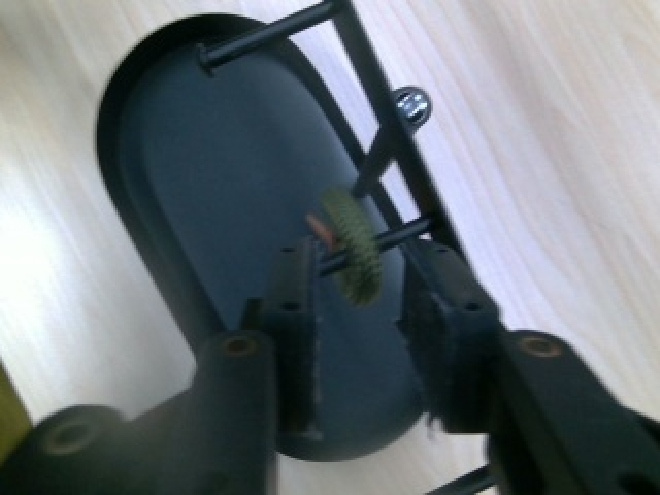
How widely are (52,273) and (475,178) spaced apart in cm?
29.9

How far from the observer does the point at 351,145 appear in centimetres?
30.6

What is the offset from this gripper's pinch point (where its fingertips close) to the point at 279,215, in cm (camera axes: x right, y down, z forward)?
(-4.1, -2.8, 19.4)

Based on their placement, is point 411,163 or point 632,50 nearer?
point 411,163

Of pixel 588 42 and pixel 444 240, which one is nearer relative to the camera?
pixel 444 240

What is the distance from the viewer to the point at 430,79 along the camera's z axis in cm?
30.7

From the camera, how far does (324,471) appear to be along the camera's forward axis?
0.312m

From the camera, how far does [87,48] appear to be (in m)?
0.305

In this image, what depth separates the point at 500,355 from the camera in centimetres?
7.1

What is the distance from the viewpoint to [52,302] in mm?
306

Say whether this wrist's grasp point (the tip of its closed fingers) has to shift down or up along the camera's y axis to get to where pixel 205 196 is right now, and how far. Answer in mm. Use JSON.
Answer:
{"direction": "up", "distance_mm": 41}

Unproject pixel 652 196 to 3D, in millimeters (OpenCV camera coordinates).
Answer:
(221, -35, 309)

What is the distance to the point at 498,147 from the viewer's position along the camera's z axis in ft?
1.012

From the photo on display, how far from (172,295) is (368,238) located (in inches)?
8.92

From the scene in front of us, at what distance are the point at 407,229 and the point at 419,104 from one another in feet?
0.154

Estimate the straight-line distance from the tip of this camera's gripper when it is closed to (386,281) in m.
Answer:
0.196

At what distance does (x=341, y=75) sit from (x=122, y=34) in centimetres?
15.4

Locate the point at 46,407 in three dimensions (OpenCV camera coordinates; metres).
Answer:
(-0.198, 0.111, 0.306)

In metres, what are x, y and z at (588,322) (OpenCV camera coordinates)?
(0.178, 0.052, 0.311)

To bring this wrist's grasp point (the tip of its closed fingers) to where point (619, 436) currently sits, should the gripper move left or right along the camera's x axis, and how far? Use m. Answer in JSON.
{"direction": "right", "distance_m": 0.027}

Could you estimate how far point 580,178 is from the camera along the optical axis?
1.013ft

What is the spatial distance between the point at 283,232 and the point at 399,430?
0.488ft

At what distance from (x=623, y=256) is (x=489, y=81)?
152 millimetres

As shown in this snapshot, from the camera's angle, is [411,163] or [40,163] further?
[40,163]

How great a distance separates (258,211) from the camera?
30.6 cm

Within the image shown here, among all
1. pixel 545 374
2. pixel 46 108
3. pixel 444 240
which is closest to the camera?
pixel 545 374

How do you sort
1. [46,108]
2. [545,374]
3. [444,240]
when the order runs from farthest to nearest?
1. [46,108]
2. [444,240]
3. [545,374]
